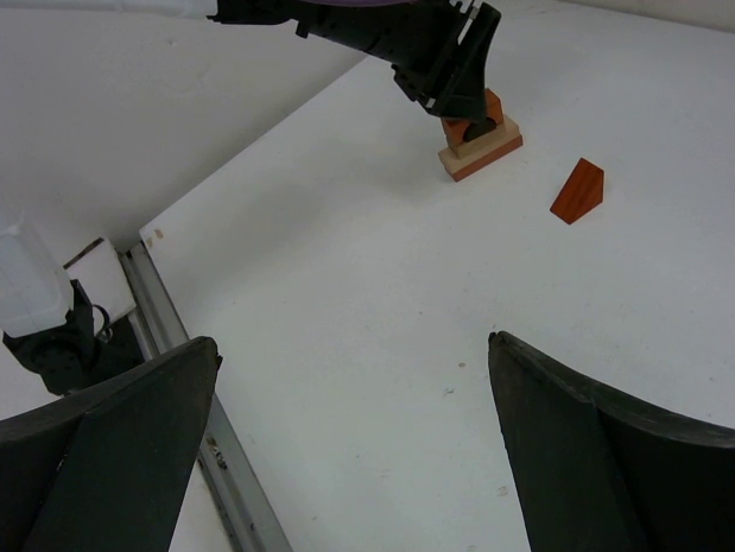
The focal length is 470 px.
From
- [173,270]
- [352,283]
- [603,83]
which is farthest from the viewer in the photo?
[173,270]

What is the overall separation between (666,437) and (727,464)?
0.017 m

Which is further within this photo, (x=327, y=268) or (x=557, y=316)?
(x=327, y=268)

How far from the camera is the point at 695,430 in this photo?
0.070 meters

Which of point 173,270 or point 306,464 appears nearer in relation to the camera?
point 306,464

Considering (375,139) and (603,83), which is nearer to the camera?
(603,83)

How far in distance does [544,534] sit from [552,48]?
0.667 metres

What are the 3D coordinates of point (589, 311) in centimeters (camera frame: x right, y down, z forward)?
(19.0, 3.1, 40.0)

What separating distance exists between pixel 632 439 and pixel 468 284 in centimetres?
39.8

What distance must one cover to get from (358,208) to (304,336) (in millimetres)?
178

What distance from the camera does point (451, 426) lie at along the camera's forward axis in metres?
0.387

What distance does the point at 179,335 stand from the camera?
0.572m

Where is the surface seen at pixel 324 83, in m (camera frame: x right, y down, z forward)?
(-0.073, -0.328, 0.801)

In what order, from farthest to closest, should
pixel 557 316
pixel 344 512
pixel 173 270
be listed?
pixel 173 270 → pixel 557 316 → pixel 344 512

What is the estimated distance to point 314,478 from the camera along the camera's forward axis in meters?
0.403

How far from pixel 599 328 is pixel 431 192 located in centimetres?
24.4

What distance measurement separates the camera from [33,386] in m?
0.604

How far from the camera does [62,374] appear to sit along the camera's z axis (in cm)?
46.0

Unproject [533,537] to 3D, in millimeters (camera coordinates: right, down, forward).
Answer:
(39, 61, 107)

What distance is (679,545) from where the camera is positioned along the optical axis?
0.197ft

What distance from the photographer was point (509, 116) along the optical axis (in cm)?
57.6

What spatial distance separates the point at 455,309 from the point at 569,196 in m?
0.157

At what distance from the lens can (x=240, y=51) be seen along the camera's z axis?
701mm
